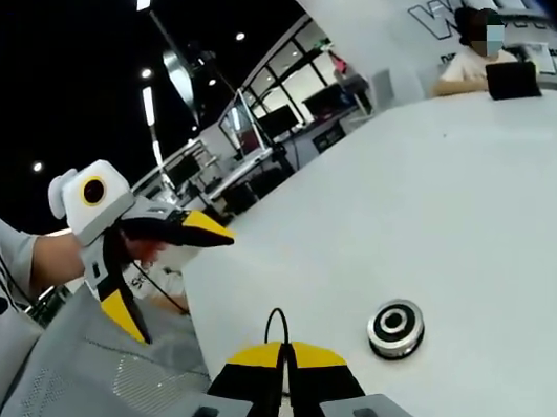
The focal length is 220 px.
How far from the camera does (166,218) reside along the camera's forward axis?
0.18 m

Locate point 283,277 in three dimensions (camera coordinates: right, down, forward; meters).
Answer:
(0.007, 0.090, 0.282)

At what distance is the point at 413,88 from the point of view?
5.946ft

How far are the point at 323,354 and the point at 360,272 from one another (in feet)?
0.48

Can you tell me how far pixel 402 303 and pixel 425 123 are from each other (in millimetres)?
598

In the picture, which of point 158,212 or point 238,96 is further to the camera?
point 238,96

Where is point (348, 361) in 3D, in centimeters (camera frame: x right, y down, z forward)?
(5.3, 11.5, 13.2)

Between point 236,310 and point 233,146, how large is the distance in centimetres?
506.9

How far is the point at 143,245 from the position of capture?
0.21 metres

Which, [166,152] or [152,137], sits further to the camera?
[166,152]

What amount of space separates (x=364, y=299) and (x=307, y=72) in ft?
12.73

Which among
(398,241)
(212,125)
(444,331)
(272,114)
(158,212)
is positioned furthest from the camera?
(212,125)

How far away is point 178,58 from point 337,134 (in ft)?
6.22

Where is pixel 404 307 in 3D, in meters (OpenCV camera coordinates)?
(0.089, 0.068, 0.127)

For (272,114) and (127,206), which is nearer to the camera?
(127,206)

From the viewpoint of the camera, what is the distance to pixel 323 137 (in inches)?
82.33

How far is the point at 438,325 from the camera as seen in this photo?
0.370 ft

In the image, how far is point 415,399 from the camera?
0.08 meters

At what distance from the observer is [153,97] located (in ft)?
8.18

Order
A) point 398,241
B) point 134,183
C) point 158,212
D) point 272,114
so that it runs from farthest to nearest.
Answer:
point 134,183
point 272,114
point 398,241
point 158,212

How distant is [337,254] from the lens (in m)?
0.26

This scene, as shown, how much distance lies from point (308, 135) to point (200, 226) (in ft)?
6.68

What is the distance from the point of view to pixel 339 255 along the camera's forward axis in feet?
0.84
